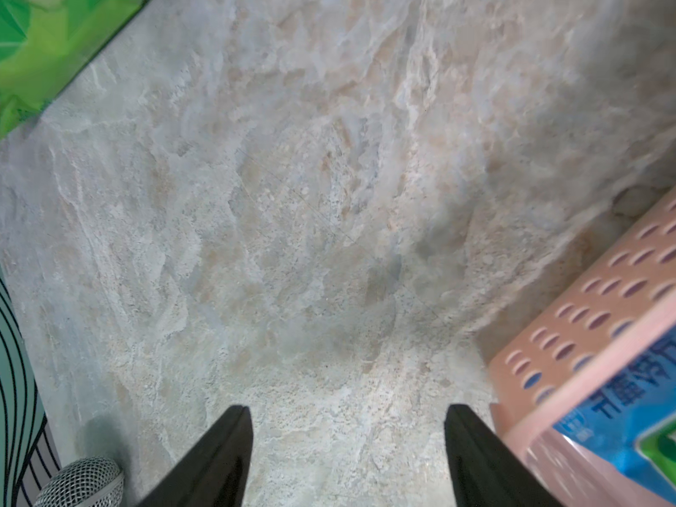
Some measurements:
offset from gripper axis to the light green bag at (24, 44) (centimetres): 23.3 left and 12.4 up
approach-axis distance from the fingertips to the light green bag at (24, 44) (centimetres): 18.6
